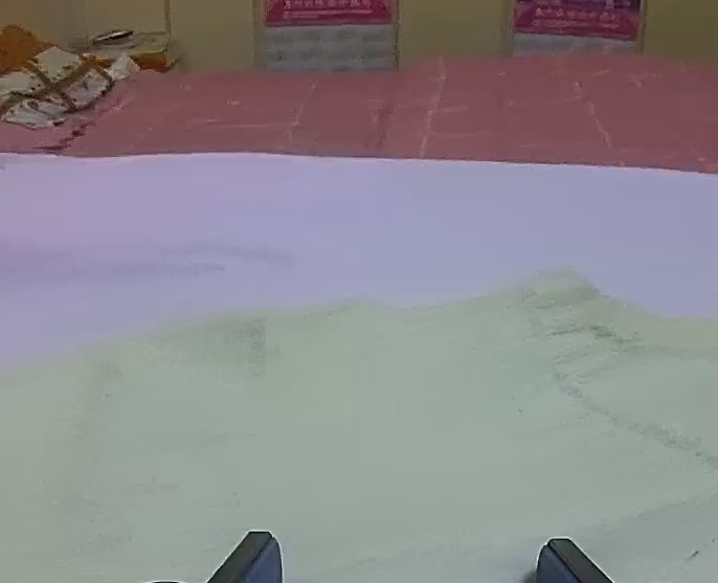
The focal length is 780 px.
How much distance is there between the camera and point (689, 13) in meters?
2.218

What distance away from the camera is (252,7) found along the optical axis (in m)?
2.274

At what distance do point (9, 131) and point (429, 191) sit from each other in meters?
1.335

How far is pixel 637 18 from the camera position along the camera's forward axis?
2.239 meters

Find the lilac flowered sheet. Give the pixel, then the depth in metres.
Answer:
(94, 231), 0.275 metres

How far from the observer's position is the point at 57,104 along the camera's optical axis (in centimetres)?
153.2

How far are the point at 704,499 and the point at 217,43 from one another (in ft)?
7.790

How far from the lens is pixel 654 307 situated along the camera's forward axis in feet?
0.739

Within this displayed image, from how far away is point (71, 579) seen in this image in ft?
0.463

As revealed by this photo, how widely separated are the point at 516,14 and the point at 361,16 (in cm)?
46.5

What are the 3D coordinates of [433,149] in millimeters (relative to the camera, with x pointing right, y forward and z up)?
(111, 1176, 216)

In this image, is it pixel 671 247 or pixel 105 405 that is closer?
pixel 105 405

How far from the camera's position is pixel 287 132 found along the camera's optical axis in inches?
56.18

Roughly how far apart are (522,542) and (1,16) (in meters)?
1.980

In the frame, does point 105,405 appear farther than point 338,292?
No

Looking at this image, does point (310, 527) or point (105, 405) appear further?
point (105, 405)

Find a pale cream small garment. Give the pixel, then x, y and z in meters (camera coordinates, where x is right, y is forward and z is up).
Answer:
(409, 441), at (0.011, 0.177, -0.034)

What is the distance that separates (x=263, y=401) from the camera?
0.189 m

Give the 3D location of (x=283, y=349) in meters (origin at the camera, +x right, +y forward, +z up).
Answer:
(-0.020, 0.208, -0.015)

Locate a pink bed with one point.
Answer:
[463,107]
